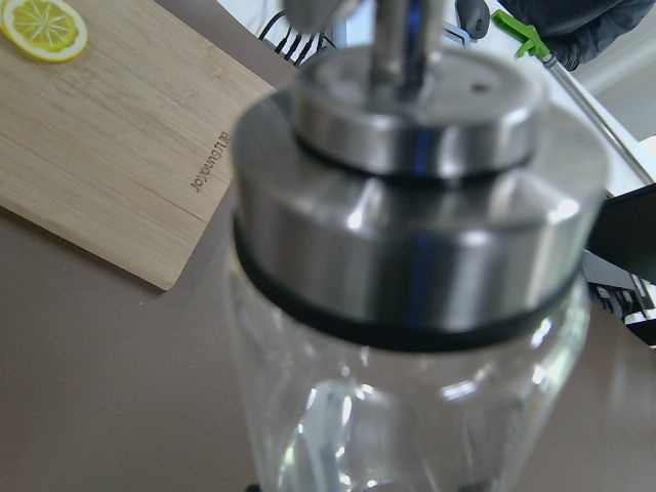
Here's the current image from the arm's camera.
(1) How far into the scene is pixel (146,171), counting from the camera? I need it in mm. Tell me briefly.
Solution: It's about 391 millimetres away.
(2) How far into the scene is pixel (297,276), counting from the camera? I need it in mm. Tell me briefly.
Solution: It's about 349 millimetres away.
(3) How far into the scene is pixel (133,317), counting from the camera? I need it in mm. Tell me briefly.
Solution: It's about 367 millimetres away.
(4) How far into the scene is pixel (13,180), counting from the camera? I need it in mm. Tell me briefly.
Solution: It's about 338 millimetres away.
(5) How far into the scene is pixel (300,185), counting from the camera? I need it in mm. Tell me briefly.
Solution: It's about 361 millimetres away.
